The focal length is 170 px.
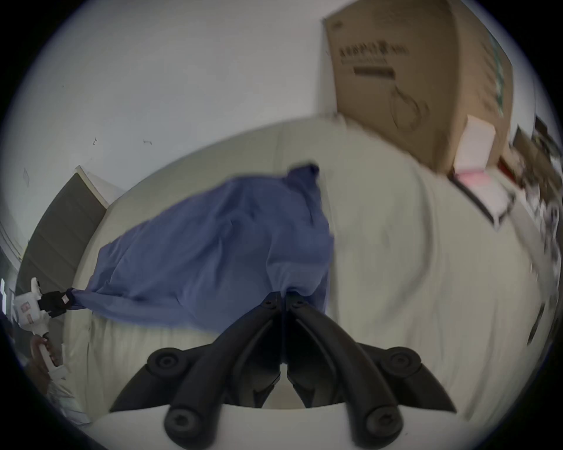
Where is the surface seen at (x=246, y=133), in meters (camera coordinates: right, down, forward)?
(-0.142, -0.373, 0.604)

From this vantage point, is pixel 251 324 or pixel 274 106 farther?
pixel 274 106

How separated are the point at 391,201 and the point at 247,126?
67.9 centimetres

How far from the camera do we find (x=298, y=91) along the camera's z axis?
570 mm

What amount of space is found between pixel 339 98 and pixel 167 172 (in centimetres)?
81.6

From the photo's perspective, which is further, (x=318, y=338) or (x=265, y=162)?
(x=265, y=162)

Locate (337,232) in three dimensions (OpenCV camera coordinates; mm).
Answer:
(72, 9, 207)

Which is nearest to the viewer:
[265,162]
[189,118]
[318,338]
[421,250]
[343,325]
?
[318,338]

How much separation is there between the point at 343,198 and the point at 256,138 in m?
0.425

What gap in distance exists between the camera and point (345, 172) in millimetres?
287

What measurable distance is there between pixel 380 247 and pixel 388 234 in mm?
24

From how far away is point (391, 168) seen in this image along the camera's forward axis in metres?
0.272

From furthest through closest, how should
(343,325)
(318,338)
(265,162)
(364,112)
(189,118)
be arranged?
(189,118) → (364,112) → (265,162) → (343,325) → (318,338)

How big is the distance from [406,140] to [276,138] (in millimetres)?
384

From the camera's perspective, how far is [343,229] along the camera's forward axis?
0.208m

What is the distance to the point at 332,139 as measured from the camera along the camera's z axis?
400 mm

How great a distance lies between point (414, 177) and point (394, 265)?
0.663ft

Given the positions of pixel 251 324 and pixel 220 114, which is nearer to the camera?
pixel 251 324

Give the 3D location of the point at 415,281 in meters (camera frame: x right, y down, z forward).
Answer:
(0.149, 0.063, 0.138)

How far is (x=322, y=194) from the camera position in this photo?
0.260 m

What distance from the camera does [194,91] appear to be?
485mm

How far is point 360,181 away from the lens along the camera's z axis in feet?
0.862

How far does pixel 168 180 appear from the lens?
1.644 ft
